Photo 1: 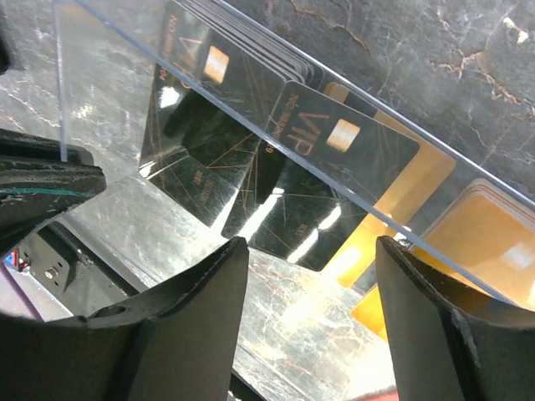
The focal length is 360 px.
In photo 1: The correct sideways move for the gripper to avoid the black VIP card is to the left.
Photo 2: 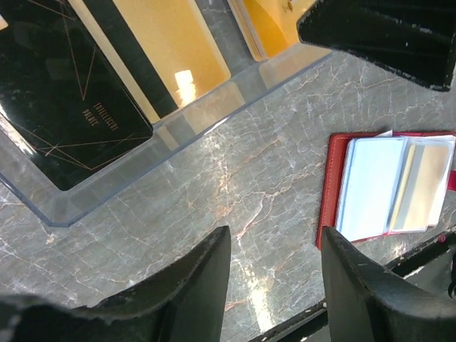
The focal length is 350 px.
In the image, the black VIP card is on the left.
